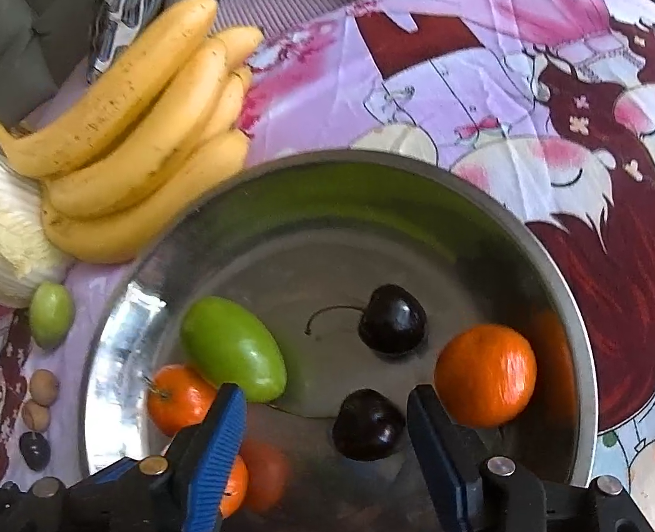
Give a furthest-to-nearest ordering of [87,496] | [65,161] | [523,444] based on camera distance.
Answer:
[65,161] > [523,444] > [87,496]

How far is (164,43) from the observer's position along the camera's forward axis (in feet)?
0.625

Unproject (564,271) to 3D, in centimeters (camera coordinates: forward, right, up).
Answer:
(14.2, 10.1, -0.1)

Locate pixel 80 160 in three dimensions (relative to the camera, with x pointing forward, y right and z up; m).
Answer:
(0.210, -0.163, 0.073)

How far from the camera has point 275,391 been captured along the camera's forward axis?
0.153 metres

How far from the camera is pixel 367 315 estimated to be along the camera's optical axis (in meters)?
0.153

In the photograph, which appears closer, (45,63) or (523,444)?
(523,444)

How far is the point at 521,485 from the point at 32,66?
4.123 ft

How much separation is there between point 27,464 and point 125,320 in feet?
0.537

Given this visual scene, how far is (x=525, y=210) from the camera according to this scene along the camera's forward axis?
0.159m

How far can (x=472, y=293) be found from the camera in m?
0.152

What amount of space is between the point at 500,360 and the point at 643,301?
8.1cm

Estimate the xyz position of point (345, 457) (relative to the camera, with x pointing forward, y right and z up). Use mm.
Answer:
(146, 8, -80)

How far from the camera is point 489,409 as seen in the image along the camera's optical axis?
10.9cm

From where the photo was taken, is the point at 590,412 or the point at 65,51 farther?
the point at 65,51

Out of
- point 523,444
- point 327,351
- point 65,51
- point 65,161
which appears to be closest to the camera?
point 523,444

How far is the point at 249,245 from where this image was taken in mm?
205

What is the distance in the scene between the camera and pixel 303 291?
0.188 m

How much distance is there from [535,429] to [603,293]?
0.065 meters

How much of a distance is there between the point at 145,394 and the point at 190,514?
0.145 metres

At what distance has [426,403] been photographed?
0.096 metres

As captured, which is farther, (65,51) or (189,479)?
(65,51)

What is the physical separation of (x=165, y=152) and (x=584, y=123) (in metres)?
0.243
